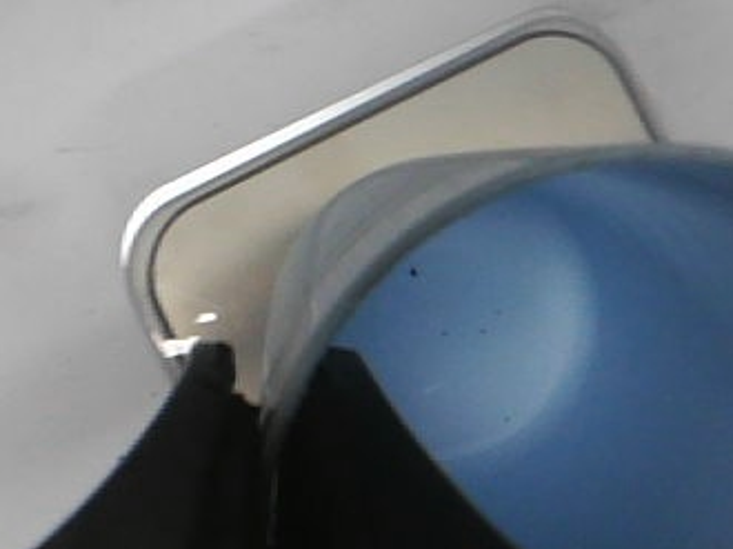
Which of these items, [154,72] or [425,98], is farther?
[154,72]

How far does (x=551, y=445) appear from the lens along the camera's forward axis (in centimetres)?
20.0

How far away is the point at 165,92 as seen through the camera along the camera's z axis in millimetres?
312

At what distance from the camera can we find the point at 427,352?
0.210 meters

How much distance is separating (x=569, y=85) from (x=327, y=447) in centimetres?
20.1

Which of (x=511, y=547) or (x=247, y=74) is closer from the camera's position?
(x=511, y=547)

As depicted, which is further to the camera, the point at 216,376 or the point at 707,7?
the point at 707,7

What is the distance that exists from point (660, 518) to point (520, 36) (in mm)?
145

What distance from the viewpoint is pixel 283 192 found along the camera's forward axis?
0.275 meters

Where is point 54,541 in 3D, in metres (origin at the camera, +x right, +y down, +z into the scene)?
(-0.023, 0.020, 0.081)

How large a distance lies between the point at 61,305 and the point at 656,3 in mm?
196

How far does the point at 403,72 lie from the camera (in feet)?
1.027

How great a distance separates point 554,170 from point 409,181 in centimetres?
3.9

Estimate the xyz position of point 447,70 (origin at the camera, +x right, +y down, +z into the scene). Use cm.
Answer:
(2.1, -5.3, 28.1)

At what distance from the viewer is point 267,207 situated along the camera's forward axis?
0.274 m

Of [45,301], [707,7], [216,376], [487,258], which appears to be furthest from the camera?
[707,7]

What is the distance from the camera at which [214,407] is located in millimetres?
111

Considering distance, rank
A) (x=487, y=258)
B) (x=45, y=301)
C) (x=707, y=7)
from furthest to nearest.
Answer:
(x=707, y=7) > (x=45, y=301) > (x=487, y=258)

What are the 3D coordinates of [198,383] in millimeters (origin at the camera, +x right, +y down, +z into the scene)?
(-18, 12, 118)

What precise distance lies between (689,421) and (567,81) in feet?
0.413

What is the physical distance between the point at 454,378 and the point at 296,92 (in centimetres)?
13.3

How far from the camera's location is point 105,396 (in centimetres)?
30.8

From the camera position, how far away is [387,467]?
0.318ft
